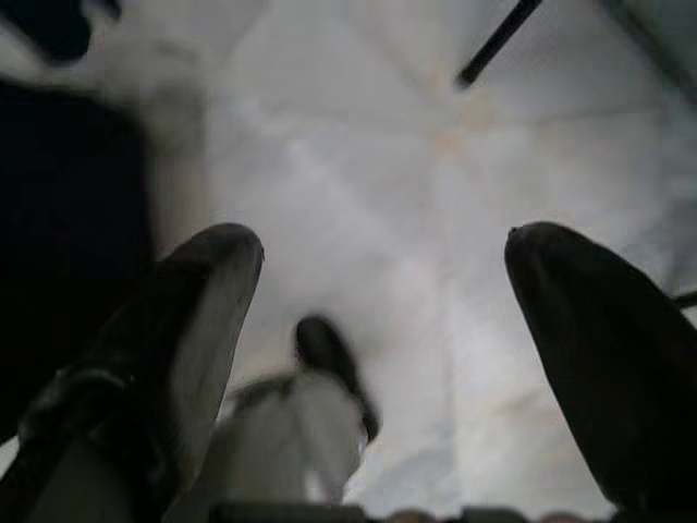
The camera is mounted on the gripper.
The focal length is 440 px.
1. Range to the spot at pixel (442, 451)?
23.3 in
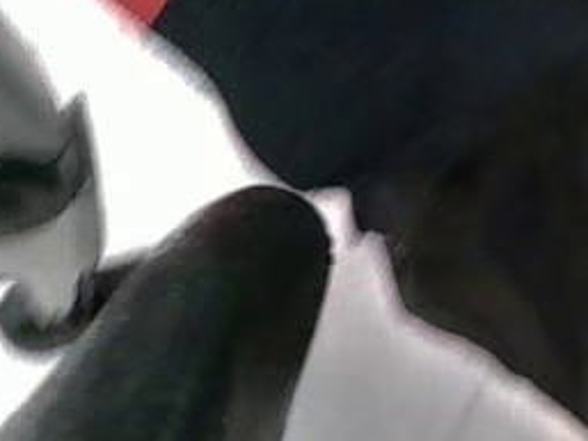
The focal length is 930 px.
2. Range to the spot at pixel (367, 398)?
29.4 in
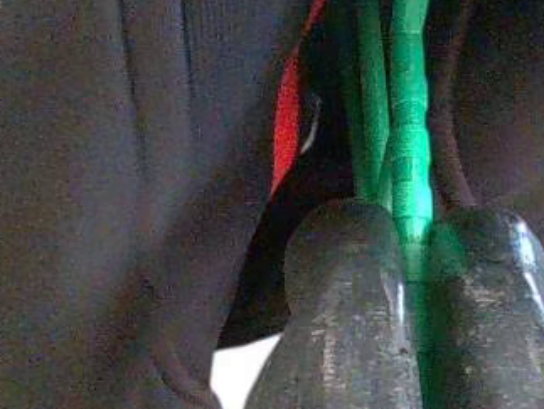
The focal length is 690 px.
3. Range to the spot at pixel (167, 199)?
3.8 in
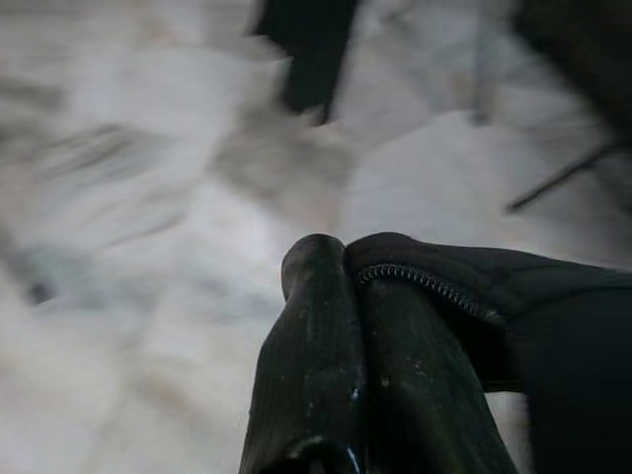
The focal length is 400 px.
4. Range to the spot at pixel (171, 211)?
30.6 in
